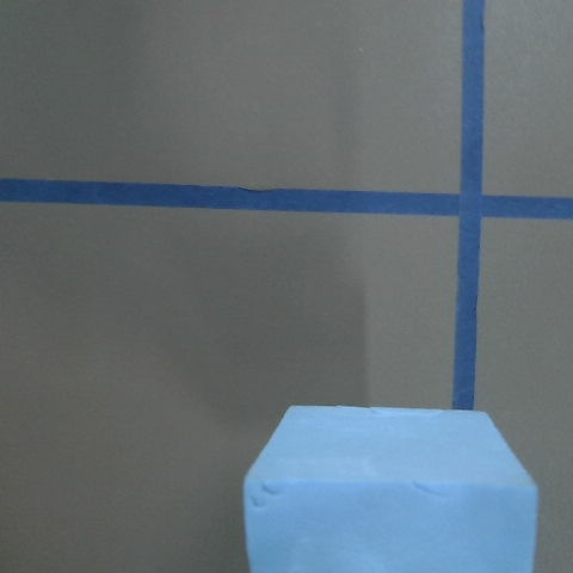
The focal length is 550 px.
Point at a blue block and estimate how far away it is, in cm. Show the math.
Location: (356, 490)
Opposite edges: (244, 489), (536, 489)
Apparent size = 536 - 244 = 292 px
True size ≈ 6.9 cm
Distance = focal length * true size / apparent size = 550 * 6.9 / 292 = 13.0 cm
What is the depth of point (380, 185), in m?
0.242
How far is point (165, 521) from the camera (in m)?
0.243
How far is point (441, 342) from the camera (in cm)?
24.5
